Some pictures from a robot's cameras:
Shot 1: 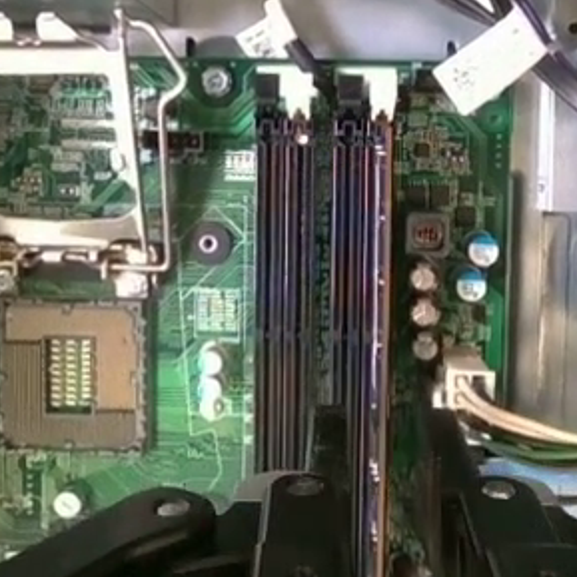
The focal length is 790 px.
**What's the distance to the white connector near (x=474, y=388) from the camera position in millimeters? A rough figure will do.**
192

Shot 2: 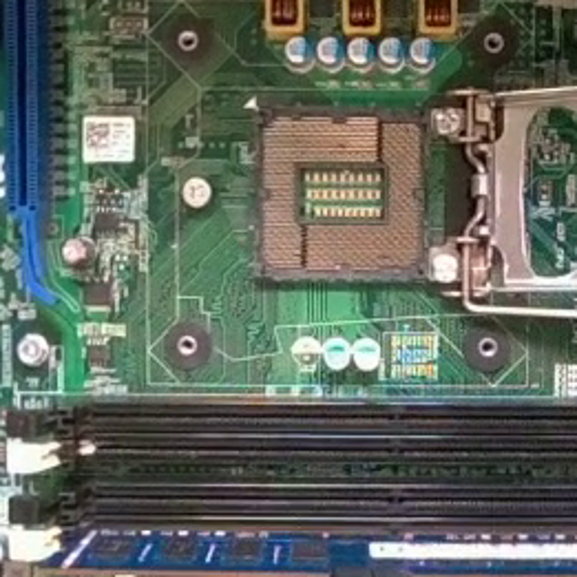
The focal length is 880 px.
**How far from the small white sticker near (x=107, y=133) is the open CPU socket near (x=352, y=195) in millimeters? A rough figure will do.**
63

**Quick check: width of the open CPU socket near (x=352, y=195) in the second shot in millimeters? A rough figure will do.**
40

